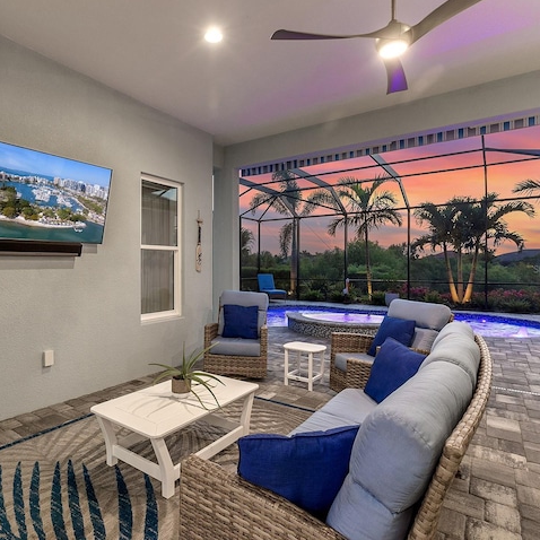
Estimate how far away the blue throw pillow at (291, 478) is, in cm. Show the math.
Edge pixels: (237, 472), (348, 472)
True size ~ 35.0 cm
Apparent size = 348 - 237 = 111 px
Focal length ~ 390 px
Distance from the camera = focal length * true size / apparent size = 390 * 35.0 / 111 = 123.0 cm
